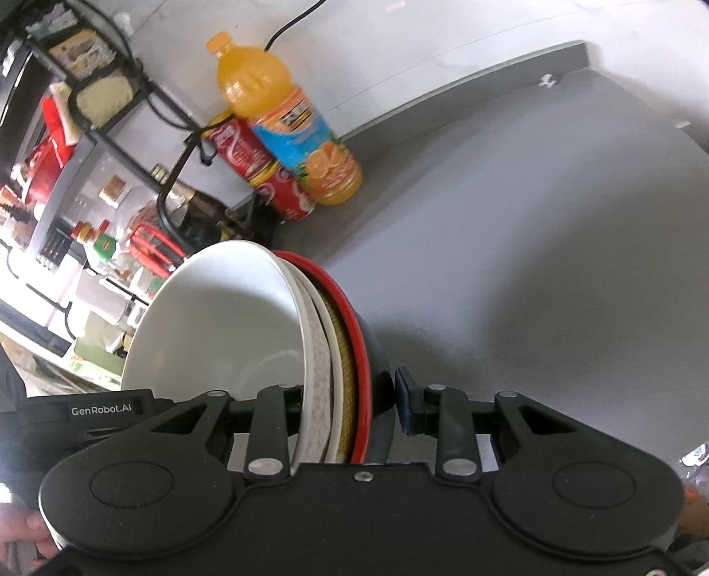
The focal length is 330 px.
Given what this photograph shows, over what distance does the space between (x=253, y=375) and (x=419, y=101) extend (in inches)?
16.50

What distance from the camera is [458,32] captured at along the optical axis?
33.3 cm

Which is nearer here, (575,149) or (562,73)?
(575,149)

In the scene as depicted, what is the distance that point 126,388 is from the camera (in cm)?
14.5

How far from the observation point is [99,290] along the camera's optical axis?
40.4 cm

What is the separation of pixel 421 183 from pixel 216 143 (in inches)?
10.72

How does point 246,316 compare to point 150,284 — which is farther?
point 150,284

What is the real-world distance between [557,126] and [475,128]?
0.115 metres

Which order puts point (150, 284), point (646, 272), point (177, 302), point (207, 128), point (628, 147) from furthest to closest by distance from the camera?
point (150, 284) > point (207, 128) > point (628, 147) > point (646, 272) > point (177, 302)

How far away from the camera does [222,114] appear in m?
0.361

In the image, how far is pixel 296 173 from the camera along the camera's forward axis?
1.326 ft

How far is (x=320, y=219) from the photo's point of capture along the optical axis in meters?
0.458

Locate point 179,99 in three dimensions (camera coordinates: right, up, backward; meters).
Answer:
(-0.263, 0.273, -0.355)

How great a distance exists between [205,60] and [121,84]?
0.119 m

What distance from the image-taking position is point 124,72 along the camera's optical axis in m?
0.264

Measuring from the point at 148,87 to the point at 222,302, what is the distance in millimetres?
371

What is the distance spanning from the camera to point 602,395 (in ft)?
0.622

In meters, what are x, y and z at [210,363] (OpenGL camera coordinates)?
(-0.091, -0.043, -0.177)

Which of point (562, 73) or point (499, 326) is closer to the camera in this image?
point (499, 326)

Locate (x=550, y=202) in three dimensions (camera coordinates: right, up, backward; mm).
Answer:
(188, 91, -287)

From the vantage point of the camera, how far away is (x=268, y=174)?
1.354 feet

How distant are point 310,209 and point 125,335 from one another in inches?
17.02

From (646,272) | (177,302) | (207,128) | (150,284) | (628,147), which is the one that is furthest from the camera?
(150,284)
